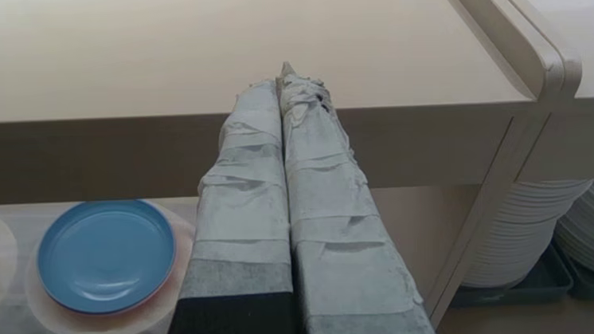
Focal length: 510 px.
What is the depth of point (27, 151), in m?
0.36
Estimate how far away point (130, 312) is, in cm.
67.6
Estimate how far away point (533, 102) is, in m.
0.37
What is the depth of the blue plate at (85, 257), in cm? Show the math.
Physical size ≈ 19.1 cm
Endpoints: (37, 257), (173, 257)
Size in the image = 173 - 37 = 136 px
Distance from the camera = focal length * physical size / size in the image = 510 * 19.1 / 136 = 71.6 cm
